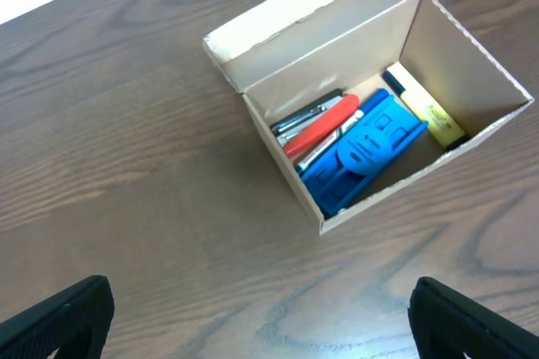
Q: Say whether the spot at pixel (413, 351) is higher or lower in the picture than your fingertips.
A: lower
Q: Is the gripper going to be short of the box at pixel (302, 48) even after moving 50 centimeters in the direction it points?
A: no
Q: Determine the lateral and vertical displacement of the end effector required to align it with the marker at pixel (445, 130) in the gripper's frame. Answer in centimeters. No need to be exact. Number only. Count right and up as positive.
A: [+20, -3]
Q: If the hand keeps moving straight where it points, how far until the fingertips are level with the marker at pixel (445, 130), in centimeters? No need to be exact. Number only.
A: 26
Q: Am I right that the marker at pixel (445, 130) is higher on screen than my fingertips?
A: yes
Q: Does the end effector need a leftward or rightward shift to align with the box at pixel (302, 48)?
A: right
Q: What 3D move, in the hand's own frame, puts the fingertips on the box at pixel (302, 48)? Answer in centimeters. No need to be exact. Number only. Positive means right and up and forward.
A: [+4, +5, +24]
